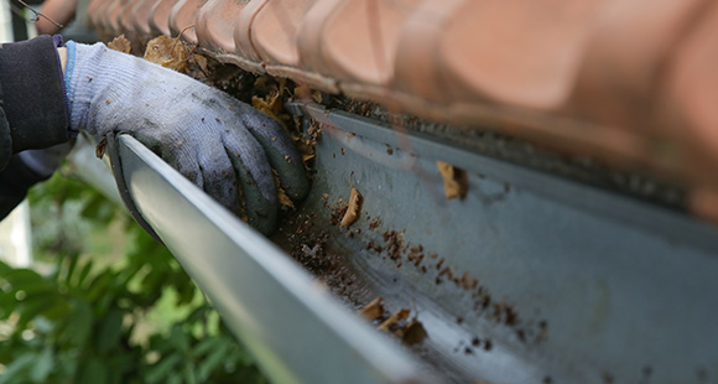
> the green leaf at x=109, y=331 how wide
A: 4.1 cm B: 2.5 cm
B
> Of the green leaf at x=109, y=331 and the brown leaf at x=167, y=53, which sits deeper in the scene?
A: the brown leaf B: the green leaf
B
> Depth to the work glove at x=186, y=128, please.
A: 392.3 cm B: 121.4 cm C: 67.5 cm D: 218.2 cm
C
